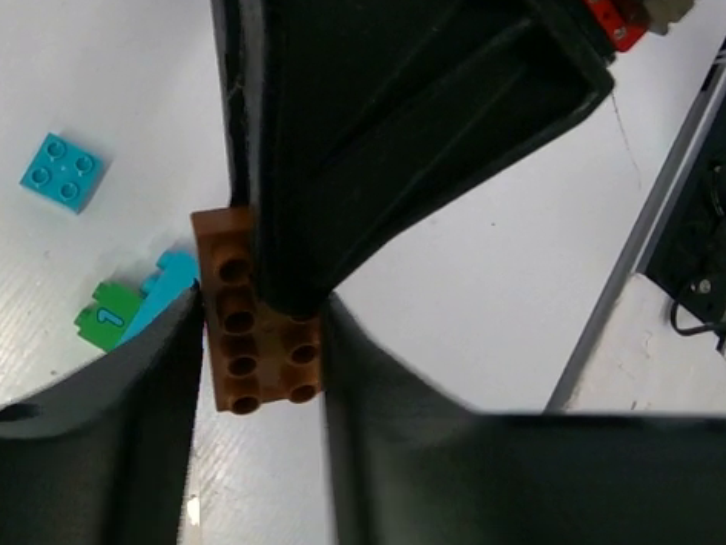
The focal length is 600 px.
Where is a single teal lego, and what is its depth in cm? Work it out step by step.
Position in the image: (60, 172)
Endpoints: (34, 157), (95, 188)
Size in pixels = sqrt((95 - 34)^2 + (188 - 157)^2) = 68 px
Physical size: about 3.5 cm
Distance from the camera = focal length * physical size / size in pixels = 600 * 3.5 / 68 = 30.9 cm
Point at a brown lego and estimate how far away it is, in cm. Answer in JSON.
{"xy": [257, 349], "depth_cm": 14.8}
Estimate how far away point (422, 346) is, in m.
0.381
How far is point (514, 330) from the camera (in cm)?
40.1
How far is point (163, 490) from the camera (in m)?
0.101
